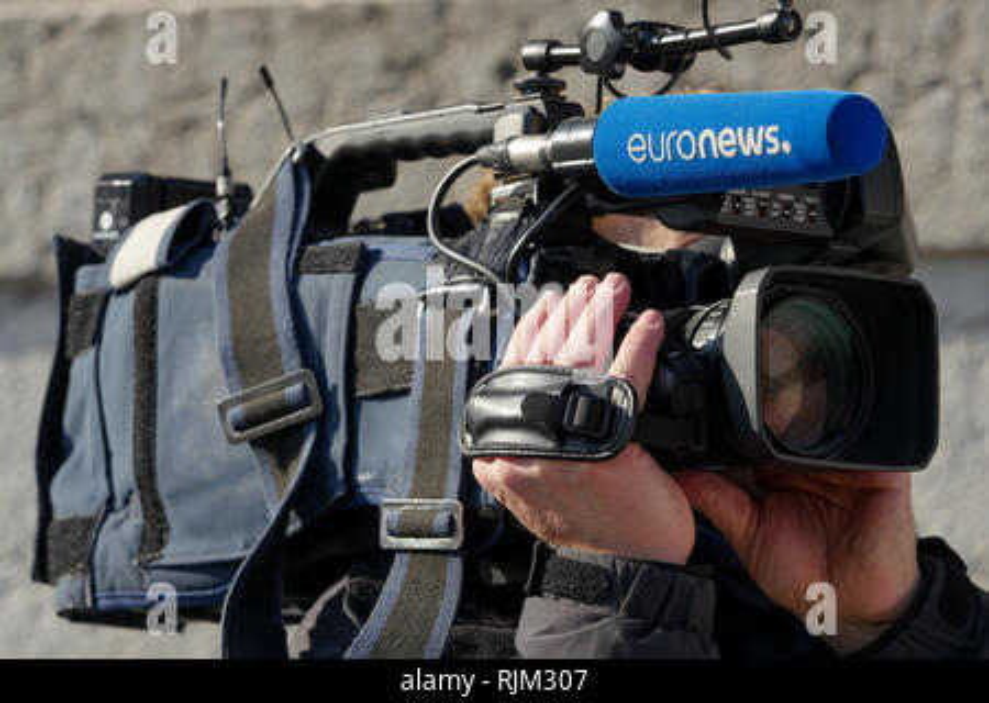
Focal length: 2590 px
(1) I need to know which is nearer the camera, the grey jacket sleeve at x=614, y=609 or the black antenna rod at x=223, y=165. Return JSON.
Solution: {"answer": "grey jacket sleeve"}
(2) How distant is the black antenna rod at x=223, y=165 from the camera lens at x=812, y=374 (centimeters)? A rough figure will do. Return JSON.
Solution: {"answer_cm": 55}
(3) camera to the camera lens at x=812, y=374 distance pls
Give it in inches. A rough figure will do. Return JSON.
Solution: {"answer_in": 58}
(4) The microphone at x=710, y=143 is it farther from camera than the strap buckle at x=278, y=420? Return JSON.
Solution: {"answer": false}
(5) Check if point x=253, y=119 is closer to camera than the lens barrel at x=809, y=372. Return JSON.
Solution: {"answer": false}
